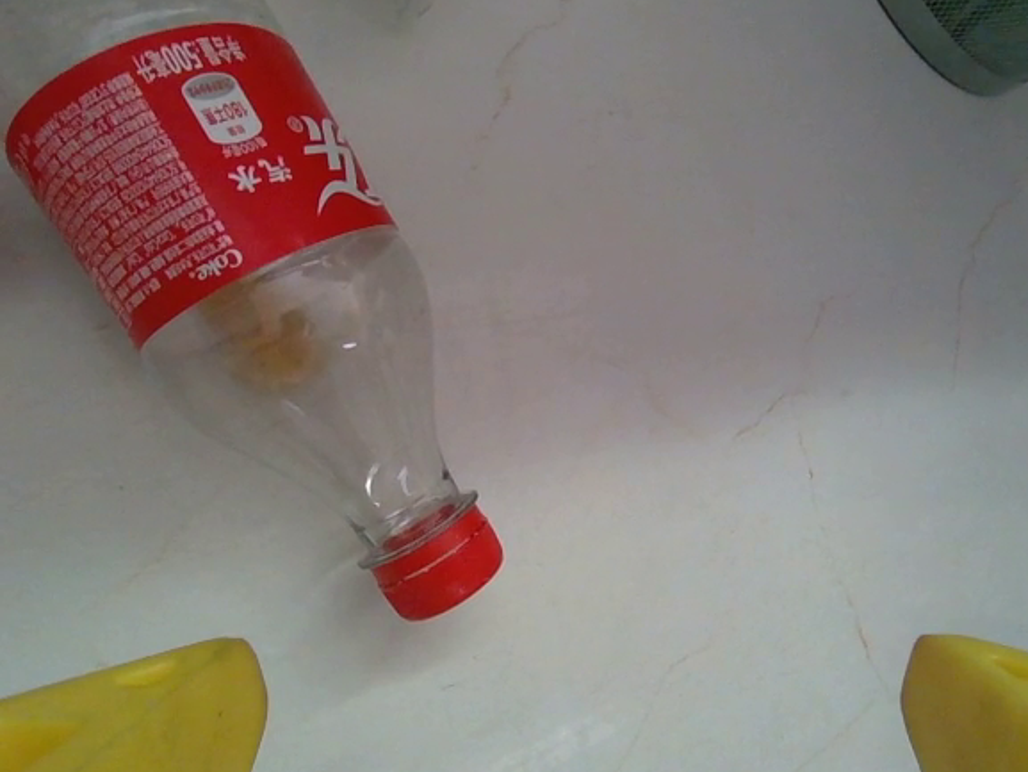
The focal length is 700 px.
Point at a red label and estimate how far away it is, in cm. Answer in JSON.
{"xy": [187, 159], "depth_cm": 12.6}
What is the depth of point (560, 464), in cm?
22.9
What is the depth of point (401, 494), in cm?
16.2
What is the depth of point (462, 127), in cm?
22.6
